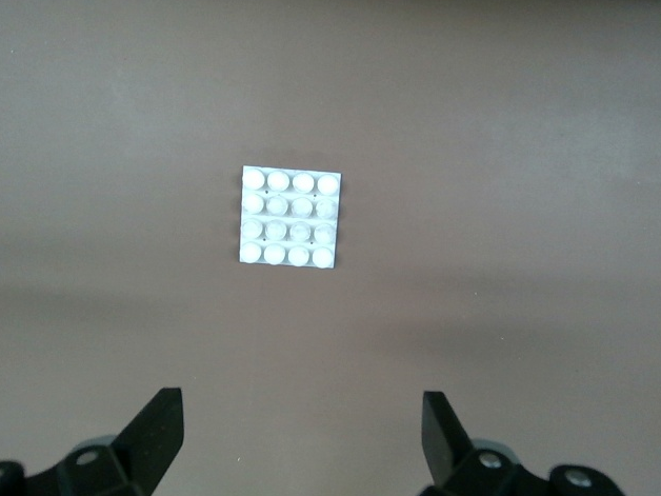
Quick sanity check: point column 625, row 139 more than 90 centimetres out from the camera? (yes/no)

No.

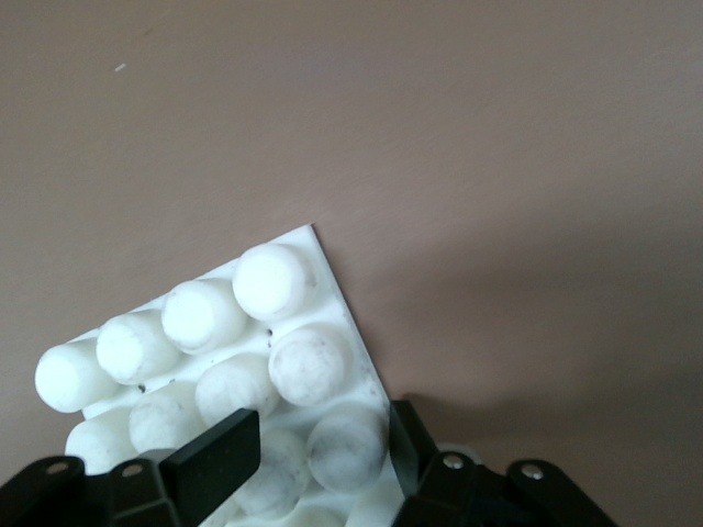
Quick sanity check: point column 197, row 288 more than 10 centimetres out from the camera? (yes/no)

Yes.

